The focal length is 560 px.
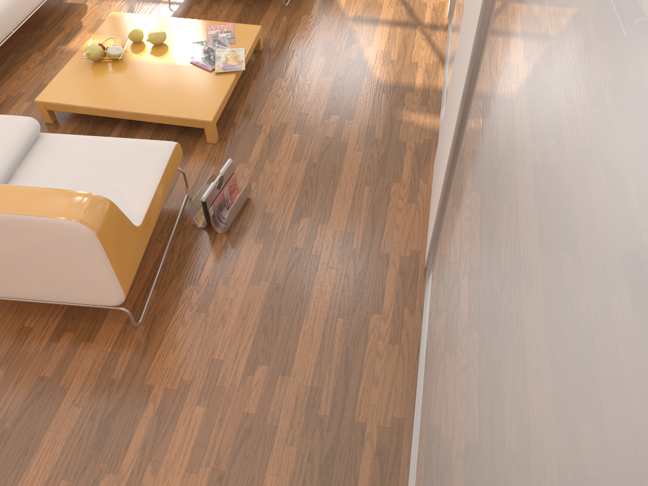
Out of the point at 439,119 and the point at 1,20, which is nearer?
the point at 439,119

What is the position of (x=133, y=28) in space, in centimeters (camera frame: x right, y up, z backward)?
(-119, 135, -353)

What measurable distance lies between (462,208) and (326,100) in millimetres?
1947

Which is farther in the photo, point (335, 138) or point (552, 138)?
point (335, 138)

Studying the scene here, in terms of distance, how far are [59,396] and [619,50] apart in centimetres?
214

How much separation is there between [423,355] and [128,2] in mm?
3412

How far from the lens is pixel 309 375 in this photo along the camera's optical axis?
212 centimetres

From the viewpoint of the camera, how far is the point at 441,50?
143 inches

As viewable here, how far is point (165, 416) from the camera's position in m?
2.02

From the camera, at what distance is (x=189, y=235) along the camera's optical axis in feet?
8.49

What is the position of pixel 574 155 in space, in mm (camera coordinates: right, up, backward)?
(254, 88, -569)

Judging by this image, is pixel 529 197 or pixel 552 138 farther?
pixel 529 197

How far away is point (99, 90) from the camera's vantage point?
308 cm

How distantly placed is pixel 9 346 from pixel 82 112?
1381 mm

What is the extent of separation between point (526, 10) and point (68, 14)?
388cm

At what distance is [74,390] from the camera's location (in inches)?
82.2

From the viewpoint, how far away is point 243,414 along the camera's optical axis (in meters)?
2.03

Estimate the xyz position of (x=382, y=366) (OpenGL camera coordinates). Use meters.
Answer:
(0.22, -0.47, -2.15)

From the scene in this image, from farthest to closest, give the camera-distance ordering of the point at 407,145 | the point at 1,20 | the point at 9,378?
the point at 1,20 > the point at 407,145 > the point at 9,378

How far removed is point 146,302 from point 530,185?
191cm

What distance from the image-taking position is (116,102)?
3.01 metres

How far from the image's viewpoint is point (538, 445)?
21.7 inches

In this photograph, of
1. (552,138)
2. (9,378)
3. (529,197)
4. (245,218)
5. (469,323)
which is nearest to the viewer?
(552,138)
